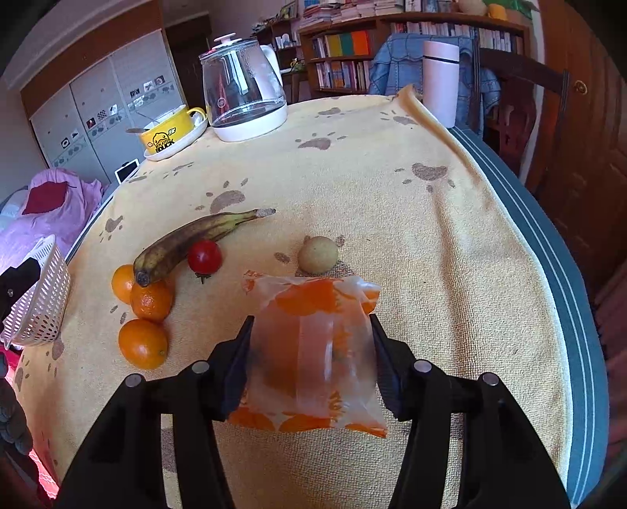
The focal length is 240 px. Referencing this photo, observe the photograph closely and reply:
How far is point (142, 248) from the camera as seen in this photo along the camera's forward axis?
0.776ft

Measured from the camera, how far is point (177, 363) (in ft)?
0.463

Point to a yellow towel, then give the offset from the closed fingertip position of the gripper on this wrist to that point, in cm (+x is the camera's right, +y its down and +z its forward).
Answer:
(392, 219), offset (6.8, -6.9, 6.7)

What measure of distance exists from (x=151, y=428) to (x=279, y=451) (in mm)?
78

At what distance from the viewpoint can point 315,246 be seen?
6.41 inches

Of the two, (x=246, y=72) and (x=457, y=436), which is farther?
(x=246, y=72)

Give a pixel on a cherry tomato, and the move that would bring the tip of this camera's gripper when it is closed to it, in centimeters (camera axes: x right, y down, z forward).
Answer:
(205, 257), offset (-8.5, -3.7, 4.8)

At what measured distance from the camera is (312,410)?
0.081 m

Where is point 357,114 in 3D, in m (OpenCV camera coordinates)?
(0.079, -0.245, 0.356)

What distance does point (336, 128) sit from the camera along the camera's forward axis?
330mm

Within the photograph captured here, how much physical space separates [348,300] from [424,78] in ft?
1.359

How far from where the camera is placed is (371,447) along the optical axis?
0.094 meters

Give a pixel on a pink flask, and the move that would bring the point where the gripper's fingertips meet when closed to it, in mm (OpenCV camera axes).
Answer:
(440, 84), offset (208, -318, 145)

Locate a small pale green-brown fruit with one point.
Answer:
[318, 255]

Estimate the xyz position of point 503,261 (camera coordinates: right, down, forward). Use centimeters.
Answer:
(14.4, 0.3, 13.8)

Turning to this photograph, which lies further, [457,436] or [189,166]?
[189,166]

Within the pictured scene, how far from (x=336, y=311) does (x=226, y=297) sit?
4.19 inches

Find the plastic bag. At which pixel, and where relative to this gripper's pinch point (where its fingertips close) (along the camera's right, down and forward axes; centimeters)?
(314, 352), offset (0.0, 0.1, -4.0)

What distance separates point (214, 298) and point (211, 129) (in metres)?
0.470

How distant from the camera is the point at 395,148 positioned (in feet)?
0.898

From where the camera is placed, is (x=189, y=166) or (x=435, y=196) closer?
(x=435, y=196)

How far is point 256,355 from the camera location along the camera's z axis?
95mm
